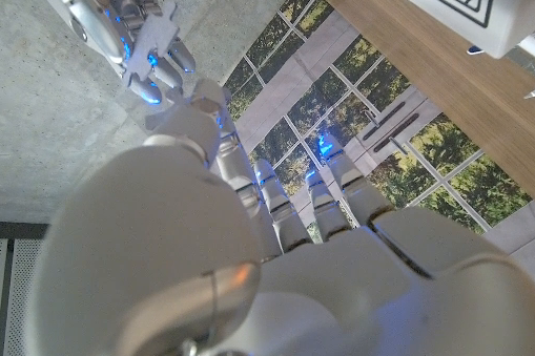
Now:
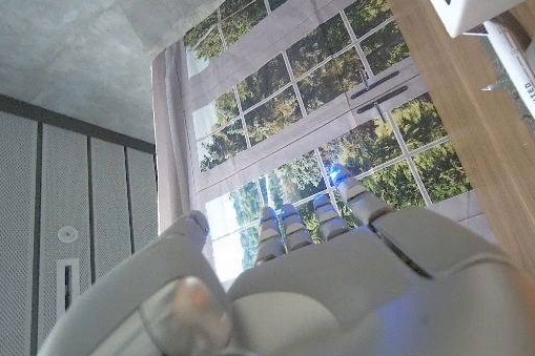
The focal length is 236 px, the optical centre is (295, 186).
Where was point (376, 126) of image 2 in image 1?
[398, 160]
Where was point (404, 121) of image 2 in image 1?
[426, 147]
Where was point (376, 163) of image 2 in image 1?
[411, 197]
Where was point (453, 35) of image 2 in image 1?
[499, 55]
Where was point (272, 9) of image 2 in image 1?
[266, 82]
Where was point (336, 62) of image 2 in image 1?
[339, 110]
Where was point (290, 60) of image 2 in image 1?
[293, 121]
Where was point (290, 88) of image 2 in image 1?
[299, 146]
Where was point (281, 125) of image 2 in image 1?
[298, 184]
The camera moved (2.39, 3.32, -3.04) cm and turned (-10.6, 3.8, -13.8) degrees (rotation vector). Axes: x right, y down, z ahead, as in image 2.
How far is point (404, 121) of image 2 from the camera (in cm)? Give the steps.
Same point in image 1: (426, 147)
Lens distortion: small
Without the rotation = (426, 147) rotated by (10.6, -3.8, 13.8) degrees = (421, 134)
Disparity in x = 421 - 404 = 17 px
Pixels from centre = 421 - 295 = 126 px
Depth = (focal length × move right - pixels from centre × move ahead) / disparity = (236 × 2.39 - 126 × (-3.04)) / 17 = (564.04 - (-383.04)) / 17 = 947.08 / 17 = 55.7 cm
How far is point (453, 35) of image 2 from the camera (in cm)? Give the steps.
Same point in image 1: (499, 55)
Lens distortion: small, but non-square pixels can throw off triangulation
Depth ≈ 18.9 cm
